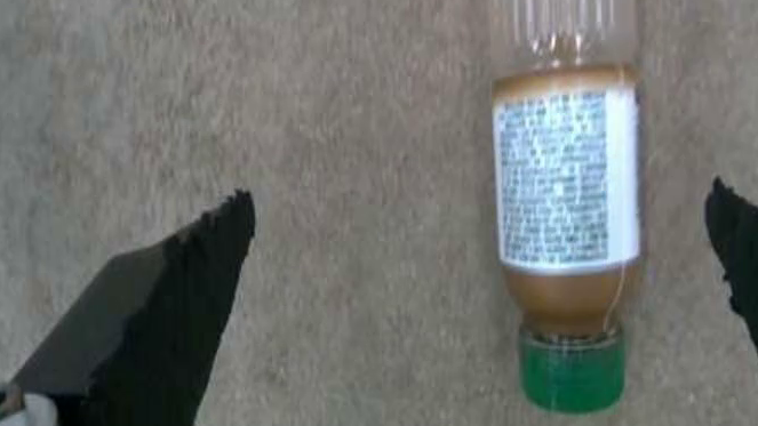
Physically, the green cap is about 0.038 m in length.
Measured from the camera, the green cap is 0.203 m away.
